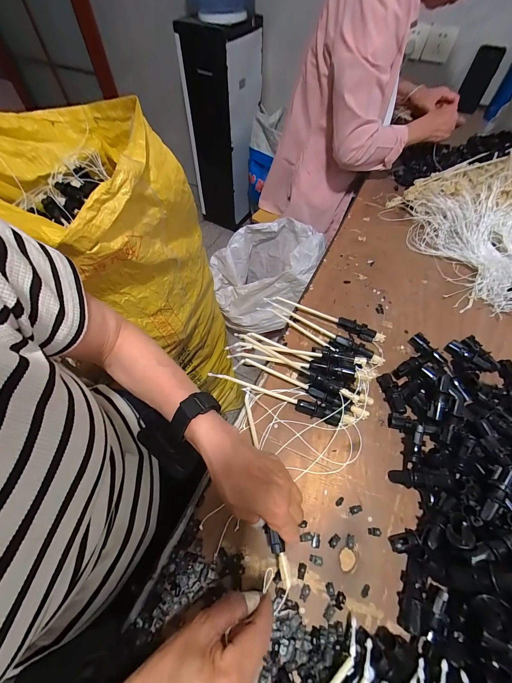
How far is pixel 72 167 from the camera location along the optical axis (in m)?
0.53

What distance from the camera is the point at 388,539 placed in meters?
0.35

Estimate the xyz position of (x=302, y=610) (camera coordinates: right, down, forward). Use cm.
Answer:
(5.1, 29.6, 30.8)

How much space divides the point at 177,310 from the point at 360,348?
369mm

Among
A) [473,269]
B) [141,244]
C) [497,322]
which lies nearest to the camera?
[141,244]

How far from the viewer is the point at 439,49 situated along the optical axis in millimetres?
1009

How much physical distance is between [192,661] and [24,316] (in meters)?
0.28

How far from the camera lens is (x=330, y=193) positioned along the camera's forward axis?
0.81m

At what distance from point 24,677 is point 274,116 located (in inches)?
66.41

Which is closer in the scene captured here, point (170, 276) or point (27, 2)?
point (170, 276)

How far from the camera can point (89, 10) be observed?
109.4 cm

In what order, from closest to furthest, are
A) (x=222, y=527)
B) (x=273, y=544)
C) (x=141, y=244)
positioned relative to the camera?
(x=273, y=544)
(x=222, y=527)
(x=141, y=244)

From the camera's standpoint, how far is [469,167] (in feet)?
2.32

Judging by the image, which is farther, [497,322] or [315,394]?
[497,322]

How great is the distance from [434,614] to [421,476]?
13.4 cm

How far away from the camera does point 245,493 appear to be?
274 millimetres

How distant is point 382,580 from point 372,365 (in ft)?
0.91

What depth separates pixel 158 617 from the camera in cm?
29.5

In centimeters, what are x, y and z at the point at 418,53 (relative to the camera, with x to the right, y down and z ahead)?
(60.4, -107.0, 104.2)

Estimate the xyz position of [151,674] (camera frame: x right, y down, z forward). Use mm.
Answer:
(-77, 246, 207)

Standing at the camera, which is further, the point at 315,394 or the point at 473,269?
the point at 473,269

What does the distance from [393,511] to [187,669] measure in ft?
0.92

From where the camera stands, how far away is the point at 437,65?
1007mm
